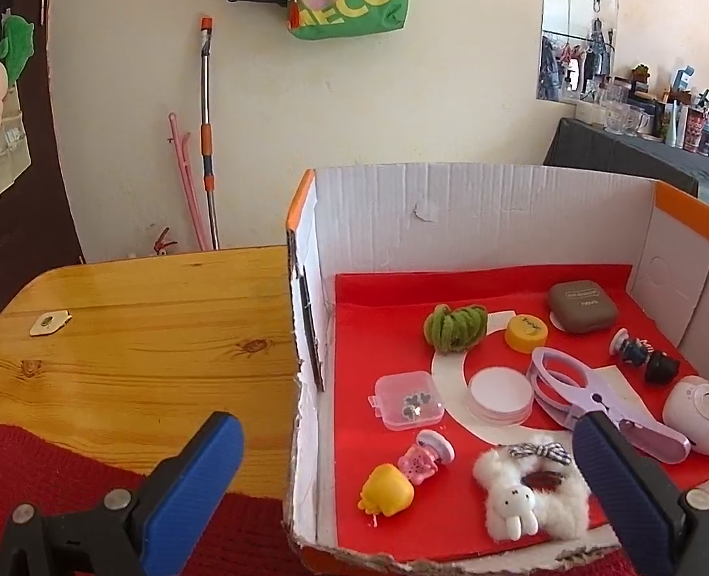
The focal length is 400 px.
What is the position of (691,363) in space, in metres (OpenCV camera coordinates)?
(0.239, 0.053, 0.207)

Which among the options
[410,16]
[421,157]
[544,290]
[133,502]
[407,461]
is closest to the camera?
[133,502]

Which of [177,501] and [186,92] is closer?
[177,501]

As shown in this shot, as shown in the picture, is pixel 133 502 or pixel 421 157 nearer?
pixel 133 502

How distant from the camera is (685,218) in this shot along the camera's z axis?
0.21 meters

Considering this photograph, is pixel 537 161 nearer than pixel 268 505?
No

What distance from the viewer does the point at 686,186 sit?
585 millimetres

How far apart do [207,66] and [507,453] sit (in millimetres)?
1239

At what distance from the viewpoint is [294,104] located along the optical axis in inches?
43.27

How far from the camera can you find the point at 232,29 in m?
0.97

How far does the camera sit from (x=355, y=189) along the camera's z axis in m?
0.26

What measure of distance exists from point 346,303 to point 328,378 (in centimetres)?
7.0

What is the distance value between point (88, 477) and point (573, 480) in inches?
9.94

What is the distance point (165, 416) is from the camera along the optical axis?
0.22 meters

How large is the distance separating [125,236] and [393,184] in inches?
54.38

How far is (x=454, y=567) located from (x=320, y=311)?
0.584 feet

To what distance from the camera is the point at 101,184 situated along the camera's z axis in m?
1.21

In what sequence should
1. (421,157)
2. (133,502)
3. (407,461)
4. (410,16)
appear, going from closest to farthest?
(133,502) < (407,461) < (410,16) < (421,157)

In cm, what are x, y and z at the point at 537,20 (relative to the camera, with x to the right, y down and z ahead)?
(50.4, -79.7, 88.7)

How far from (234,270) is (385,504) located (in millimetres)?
279

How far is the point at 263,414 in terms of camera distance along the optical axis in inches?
8.72

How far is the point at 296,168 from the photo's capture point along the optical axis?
1201 mm

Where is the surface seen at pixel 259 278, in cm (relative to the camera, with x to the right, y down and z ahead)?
(-8.6, -0.9, 35.6)
